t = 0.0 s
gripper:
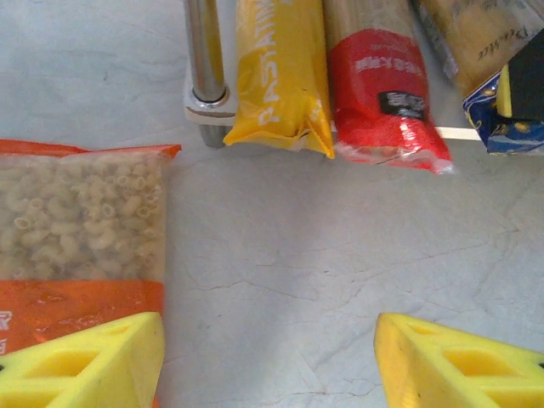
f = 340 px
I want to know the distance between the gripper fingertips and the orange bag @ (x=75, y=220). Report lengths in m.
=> 0.199m
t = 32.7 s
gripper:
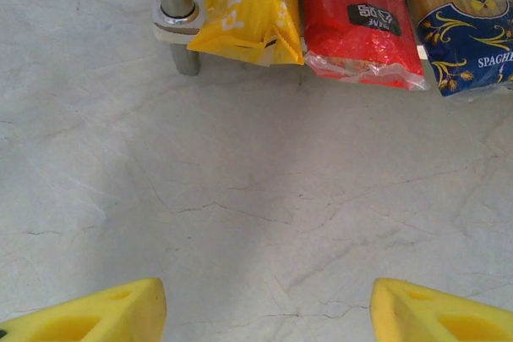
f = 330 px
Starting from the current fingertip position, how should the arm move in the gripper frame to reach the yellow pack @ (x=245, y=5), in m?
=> 0.013m left, then 0.075m up, then 0.159m forward
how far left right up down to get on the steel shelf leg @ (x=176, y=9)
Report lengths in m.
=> 0.066m left, then 0.073m up
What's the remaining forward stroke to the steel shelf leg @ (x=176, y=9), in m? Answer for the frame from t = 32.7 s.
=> 0.202m
